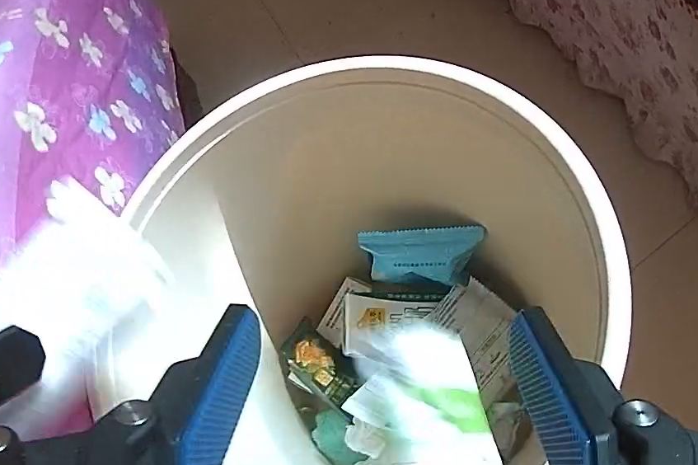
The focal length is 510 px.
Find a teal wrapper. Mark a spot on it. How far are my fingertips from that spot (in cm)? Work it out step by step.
Where the fingertips would meet: at (384, 318), depth ≈ 12.9 cm
Teal wrapper: at (422, 253), depth ≈ 36.3 cm
Forward = object depth − fingertip depth = 36.3 − 12.9 = 23.4 cm
Right of the fingertips ≈ 2.9 cm
Down from the fingertips ≈ 1.8 cm
Straight-line distance = √(forward² + right² + down²) = √(23.4² + 2.9² + 1.8²) = 23.6 cm
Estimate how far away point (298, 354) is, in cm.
37.9
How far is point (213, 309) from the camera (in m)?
0.323
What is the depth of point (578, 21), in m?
0.571
